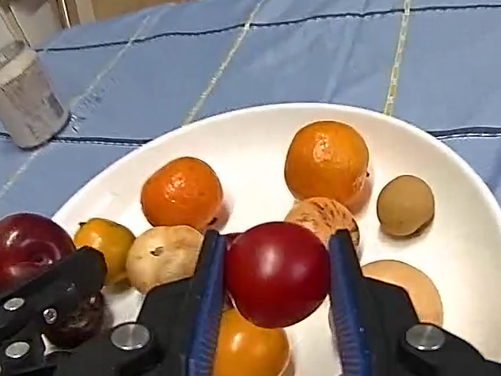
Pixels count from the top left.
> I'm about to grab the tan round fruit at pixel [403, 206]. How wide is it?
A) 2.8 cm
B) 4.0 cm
A) 2.8 cm
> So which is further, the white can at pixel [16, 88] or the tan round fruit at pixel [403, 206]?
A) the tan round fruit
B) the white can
B) the white can
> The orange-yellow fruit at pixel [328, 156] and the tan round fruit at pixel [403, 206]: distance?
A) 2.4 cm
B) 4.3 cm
B) 4.3 cm
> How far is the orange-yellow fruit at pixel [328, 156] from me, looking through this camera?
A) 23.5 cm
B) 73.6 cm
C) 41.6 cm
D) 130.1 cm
A) 23.5 cm
